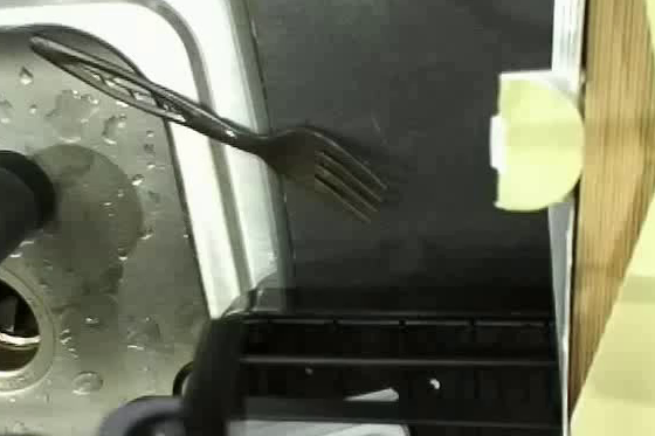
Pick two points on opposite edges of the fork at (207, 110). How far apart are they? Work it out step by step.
True size: about 12.9 cm
Edges: (98, 57), (384, 197)
Apparent size = sqrt((384 - 98)^2 + (197 - 57)^2) = 318 px
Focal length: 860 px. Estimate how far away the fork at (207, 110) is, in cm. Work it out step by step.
Depth = focal length * true size / apparent size = 860 * 12.9 / 318 = 34.9 cm
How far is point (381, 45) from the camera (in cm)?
32.0
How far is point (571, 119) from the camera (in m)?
0.179
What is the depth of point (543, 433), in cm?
35.5
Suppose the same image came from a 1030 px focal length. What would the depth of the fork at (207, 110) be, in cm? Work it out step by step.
Depth = focal length * true size / apparent size = 1030 * 12.9 / 318 = 41.8 cm
